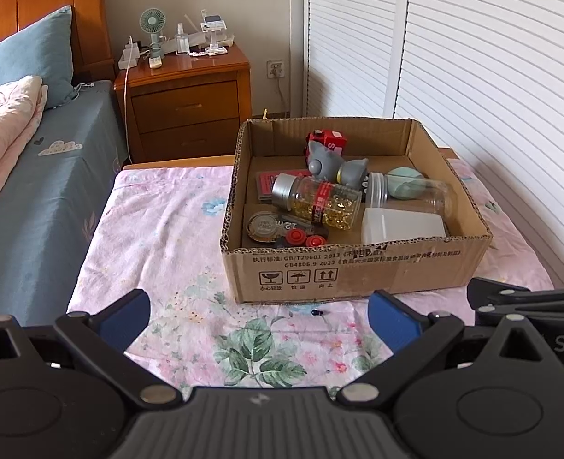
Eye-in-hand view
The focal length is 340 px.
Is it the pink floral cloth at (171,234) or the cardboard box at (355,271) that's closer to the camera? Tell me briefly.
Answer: The closer one is the cardboard box.
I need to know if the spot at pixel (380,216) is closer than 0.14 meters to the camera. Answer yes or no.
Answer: No.
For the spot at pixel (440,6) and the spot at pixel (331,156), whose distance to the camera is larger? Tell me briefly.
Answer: I'd go with the spot at pixel (440,6).
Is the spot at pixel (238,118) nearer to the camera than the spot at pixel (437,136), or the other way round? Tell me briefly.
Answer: The closer one is the spot at pixel (437,136).
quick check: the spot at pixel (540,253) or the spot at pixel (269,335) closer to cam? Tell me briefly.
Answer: The spot at pixel (269,335) is nearer the lens.
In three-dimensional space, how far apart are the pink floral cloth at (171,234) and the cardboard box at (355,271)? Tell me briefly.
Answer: Around 0.223 meters, point to point.
